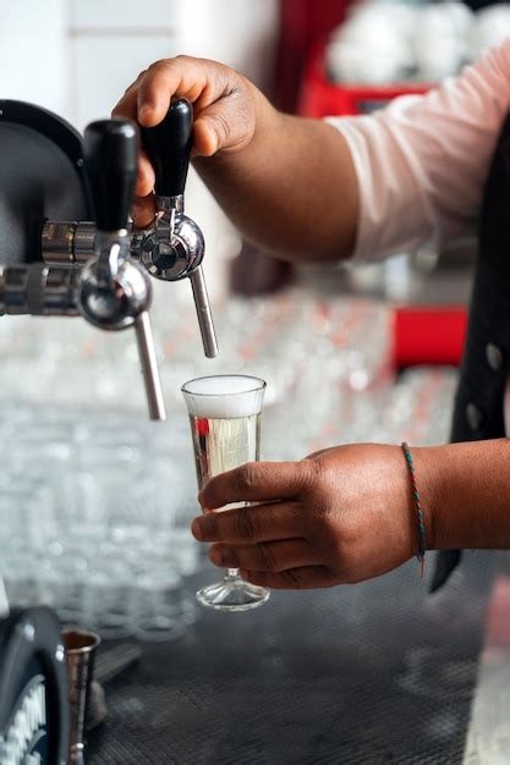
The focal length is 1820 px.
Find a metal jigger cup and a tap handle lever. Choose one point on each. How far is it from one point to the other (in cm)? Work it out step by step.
Metal jigger cup: pixel (78, 684), depth ≈ 133.3 cm
Tap handle lever: pixel (111, 170), depth ≈ 108.6 cm
Difference across the image ≈ 35.0 cm
Depth difference = 133.3 − 108.6 = 24.7 cm
Total distance = √(difference across the image² + depth difference²) = √(35.0² + 24.7²) = 42.8 cm
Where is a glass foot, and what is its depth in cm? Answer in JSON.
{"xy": [232, 595], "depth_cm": 134.4}
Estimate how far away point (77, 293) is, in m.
1.090
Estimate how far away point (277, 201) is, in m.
1.643
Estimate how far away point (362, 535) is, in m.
1.259
